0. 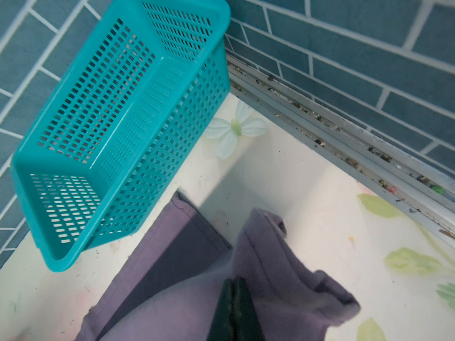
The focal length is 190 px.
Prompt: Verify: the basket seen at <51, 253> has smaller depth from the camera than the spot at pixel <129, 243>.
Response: yes

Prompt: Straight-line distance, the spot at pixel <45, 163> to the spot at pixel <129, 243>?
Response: roughly 8.0in

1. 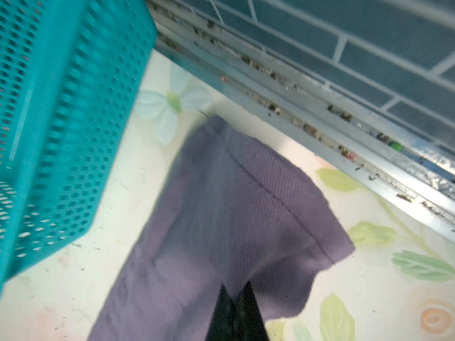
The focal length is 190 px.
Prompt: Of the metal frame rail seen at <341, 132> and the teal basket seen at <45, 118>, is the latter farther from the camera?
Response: no

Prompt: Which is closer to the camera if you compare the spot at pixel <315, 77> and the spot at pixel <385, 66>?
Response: The spot at pixel <385, 66> is closer to the camera.

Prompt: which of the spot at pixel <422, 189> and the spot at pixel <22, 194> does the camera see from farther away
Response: I think the spot at pixel <422, 189>.

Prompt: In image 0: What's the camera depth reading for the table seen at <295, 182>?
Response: Looks like 9.6in.

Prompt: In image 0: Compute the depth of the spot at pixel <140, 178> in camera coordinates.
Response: Close to 9.6in.

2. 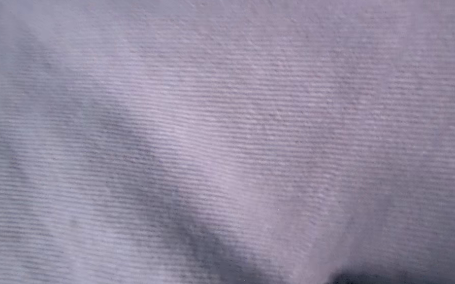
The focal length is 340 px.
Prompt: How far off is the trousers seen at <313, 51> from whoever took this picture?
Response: It's about 3.5in away.

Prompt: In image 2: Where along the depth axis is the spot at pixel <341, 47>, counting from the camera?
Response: 3.4in or so.

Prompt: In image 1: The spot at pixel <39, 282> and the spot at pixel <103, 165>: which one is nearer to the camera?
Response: It's the spot at pixel <103, 165>.

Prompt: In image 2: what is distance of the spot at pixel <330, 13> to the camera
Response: Roughly 3.5in from the viewpoint.

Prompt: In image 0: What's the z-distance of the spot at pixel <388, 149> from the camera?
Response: 10.1in or so.

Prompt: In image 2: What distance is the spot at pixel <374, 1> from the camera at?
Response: The depth is 3.3in.

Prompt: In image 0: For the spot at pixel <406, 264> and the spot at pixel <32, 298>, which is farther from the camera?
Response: The spot at pixel <32, 298> sits farther back.

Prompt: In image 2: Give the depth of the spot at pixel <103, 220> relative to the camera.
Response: That's 4.5in.

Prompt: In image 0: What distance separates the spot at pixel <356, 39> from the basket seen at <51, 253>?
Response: Approximately 15.2in.

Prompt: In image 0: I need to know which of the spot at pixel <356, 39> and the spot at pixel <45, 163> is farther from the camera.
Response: The spot at pixel <45, 163> is the farther one.

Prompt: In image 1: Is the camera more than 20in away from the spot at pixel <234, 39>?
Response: no

